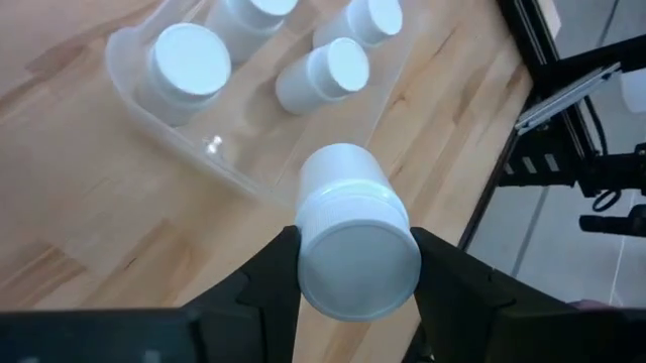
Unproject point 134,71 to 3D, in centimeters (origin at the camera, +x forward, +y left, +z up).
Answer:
(21.2, 12.5, 7.5)

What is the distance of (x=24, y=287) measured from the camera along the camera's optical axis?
179mm

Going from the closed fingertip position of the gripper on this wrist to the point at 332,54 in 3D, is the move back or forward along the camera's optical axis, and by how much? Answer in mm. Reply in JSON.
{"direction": "forward", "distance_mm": 101}

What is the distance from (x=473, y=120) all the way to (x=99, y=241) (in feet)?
1.399

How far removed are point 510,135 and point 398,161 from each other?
24.4 cm

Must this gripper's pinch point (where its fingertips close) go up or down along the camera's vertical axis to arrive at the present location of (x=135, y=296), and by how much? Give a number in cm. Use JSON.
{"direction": "down", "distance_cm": 5.3}

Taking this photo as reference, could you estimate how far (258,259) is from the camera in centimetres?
8.0

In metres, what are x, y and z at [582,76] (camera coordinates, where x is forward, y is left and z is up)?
(0.476, -0.379, 0.161)

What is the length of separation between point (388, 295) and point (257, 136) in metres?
0.195

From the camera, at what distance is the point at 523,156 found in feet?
2.098

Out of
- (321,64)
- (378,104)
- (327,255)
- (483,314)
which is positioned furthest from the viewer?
(378,104)

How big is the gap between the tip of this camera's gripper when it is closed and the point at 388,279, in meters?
0.020

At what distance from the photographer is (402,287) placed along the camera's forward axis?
9.4cm

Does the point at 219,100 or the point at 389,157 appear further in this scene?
the point at 389,157

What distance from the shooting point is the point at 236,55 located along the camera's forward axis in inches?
9.08

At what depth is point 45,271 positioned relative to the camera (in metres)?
0.184

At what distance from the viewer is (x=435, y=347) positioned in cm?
8.4

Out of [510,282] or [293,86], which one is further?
[293,86]

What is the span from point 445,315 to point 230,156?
0.668 feet

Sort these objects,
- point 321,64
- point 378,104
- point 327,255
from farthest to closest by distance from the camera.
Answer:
point 378,104 → point 321,64 → point 327,255

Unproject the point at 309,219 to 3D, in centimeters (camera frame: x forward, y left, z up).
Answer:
(9.9, 0.5, -1.0)

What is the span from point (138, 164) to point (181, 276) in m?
0.081

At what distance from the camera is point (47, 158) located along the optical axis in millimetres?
186

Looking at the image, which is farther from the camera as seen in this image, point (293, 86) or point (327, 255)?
point (293, 86)

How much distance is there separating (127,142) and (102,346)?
20.7 centimetres

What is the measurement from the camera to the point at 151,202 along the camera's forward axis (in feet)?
0.708

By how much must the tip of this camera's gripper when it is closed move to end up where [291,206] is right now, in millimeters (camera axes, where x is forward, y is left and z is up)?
(166, 39, 1)
